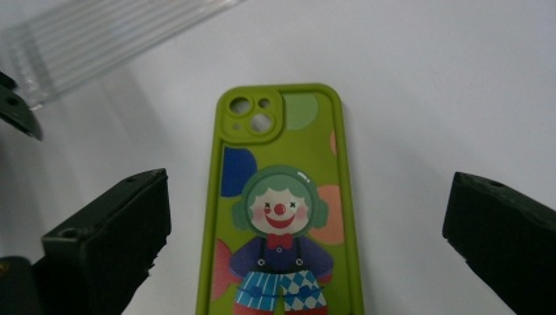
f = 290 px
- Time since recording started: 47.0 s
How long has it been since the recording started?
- It has been 47.0 s since the recording started.
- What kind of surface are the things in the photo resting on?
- They are resting on a plain, smooth white surface.
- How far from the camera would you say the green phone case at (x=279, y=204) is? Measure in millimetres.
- 146mm
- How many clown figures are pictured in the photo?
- There is one clown figure.
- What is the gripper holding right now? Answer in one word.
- Nothing
